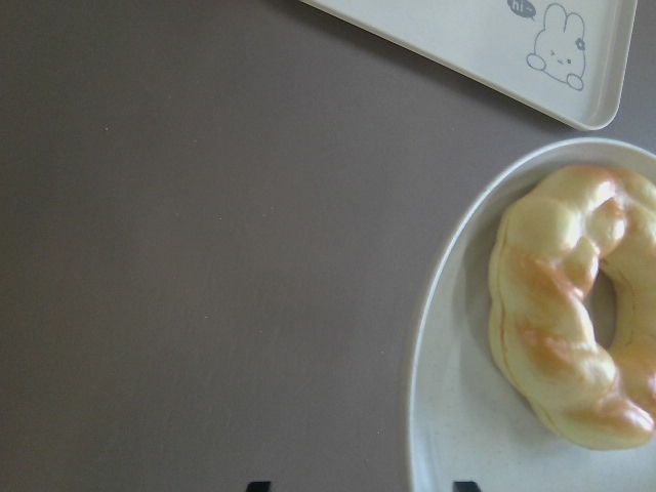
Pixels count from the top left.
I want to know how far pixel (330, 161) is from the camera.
0.316 m
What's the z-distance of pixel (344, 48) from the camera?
0.322 m
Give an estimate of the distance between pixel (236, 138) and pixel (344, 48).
0.099 m
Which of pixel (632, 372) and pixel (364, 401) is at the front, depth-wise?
pixel (632, 372)
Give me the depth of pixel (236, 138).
0.295 m
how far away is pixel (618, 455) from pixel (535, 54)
0.300 m
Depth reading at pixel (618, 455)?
0.201 m
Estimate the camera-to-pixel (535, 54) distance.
0.375 m
